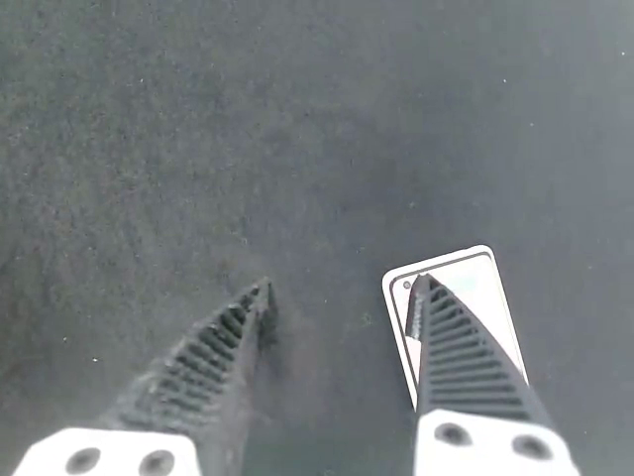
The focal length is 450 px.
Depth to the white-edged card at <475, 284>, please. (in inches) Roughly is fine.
11 in
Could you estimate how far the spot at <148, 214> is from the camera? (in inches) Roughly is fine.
9 in
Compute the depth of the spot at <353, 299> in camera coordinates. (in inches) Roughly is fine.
10 in
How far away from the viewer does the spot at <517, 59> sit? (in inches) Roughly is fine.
11 in
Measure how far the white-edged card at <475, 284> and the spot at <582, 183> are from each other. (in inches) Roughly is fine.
4 in
